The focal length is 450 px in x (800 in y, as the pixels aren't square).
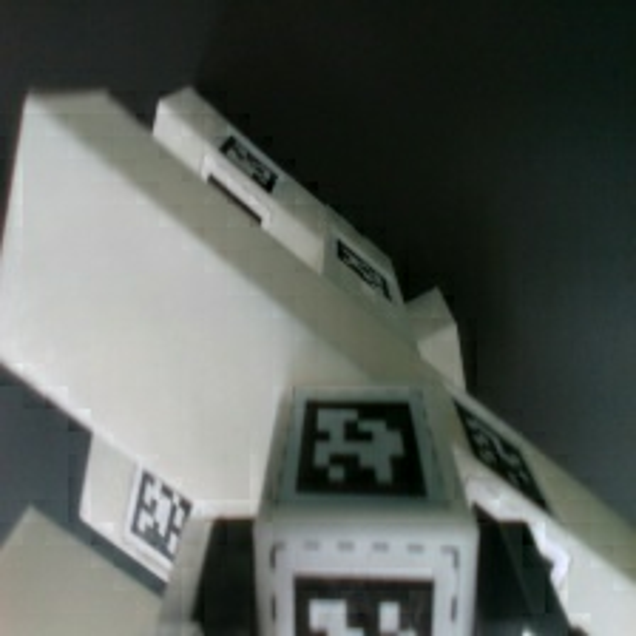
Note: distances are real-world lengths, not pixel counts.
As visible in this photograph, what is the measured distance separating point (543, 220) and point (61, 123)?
0.17 meters

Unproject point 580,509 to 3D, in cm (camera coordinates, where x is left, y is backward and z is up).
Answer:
(-6.1, -10.7, -2.6)

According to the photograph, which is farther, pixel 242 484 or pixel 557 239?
pixel 557 239

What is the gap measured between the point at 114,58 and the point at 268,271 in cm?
11.9

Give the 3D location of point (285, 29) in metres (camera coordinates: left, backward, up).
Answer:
(0.015, -0.177, 0.063)

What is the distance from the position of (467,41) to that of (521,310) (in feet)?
0.22

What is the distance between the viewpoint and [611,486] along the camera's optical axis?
20.4cm

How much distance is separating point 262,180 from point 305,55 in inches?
1.44

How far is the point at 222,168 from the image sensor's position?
156 millimetres

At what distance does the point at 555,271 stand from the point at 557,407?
0.04m

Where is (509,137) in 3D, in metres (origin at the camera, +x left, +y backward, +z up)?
(-0.076, -0.182, 0.040)

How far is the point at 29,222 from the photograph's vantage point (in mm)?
89

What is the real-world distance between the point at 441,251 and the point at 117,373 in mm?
135

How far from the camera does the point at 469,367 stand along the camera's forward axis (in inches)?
7.73

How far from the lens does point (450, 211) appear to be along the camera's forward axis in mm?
187

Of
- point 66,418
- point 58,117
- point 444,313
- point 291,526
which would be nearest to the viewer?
point 291,526

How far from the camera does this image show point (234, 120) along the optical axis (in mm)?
183

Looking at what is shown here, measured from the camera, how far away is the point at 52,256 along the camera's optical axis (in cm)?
9.0

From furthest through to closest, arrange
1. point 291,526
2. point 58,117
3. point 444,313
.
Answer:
point 444,313 > point 58,117 > point 291,526

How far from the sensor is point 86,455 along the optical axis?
0.673 feet

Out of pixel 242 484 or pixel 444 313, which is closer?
pixel 242 484

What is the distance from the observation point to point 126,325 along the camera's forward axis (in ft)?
0.30

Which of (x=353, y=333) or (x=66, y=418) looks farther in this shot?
(x=66, y=418)
